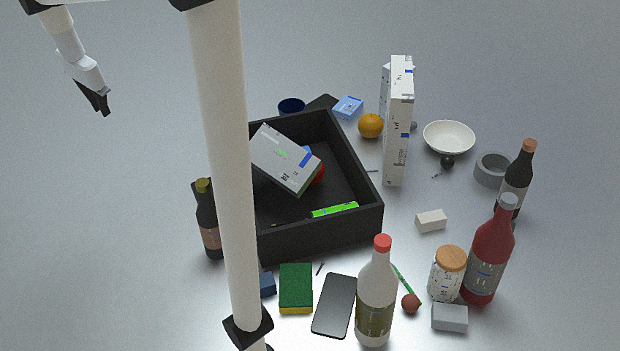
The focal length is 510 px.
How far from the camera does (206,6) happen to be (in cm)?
41.7

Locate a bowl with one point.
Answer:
(449, 137)

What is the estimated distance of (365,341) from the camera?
104.0cm

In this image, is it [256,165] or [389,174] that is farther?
[389,174]

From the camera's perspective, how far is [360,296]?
95.3 centimetres

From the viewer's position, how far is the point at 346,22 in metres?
2.048

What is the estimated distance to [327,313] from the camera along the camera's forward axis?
1096 millimetres

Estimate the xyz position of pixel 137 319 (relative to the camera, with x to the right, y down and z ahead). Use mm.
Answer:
(-373, 312, 1104)

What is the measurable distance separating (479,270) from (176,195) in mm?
792

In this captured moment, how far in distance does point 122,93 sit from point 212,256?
80.2 centimetres

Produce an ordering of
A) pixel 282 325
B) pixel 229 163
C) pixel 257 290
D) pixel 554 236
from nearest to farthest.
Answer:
pixel 229 163
pixel 257 290
pixel 282 325
pixel 554 236

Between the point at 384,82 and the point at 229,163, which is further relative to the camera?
the point at 384,82

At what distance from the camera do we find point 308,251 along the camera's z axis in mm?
1205

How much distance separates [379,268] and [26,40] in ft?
5.882

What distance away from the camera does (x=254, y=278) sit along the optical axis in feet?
2.495

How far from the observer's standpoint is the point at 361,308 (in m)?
0.972

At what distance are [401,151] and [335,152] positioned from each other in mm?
216

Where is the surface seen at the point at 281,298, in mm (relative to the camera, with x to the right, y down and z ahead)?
(-61, 265, 1098)

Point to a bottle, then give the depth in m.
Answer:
(376, 295), 0.918 m
